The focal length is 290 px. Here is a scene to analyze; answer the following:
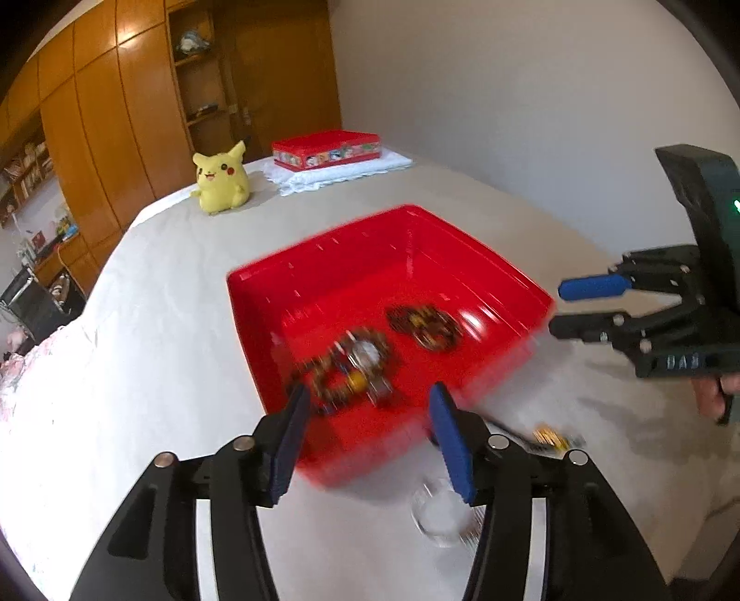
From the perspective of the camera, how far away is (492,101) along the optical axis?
88.8 centimetres

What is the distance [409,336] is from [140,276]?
521 millimetres

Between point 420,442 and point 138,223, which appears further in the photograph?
point 138,223

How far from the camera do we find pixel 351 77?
1.73 meters

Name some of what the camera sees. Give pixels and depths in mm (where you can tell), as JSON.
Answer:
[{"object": "dark cord", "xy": [548, 437]}, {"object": "silver wristwatch", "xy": [356, 365], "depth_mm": 247}, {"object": "shallow red plastic tray", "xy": [490, 264], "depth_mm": 272}, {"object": "clear ring-shaped bangle", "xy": [442, 518]}, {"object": "grey bed cover", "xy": [162, 333], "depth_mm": 311}]

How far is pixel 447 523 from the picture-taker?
159mm

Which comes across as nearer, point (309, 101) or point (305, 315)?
point (305, 315)

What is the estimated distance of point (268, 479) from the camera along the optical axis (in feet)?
0.21

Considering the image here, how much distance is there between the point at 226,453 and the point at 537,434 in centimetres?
23.4

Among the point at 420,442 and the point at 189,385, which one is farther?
the point at 189,385

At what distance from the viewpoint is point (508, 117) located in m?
0.87

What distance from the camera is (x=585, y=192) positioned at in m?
0.74

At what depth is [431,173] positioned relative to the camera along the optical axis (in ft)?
2.09

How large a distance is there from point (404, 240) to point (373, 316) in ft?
0.42

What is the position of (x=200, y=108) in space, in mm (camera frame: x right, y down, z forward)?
(-1177, -1433, 1315)

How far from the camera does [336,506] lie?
0.576 feet

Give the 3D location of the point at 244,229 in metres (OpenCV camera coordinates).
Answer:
(-0.238, -0.160, 0.485)

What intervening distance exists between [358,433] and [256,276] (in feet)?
0.65
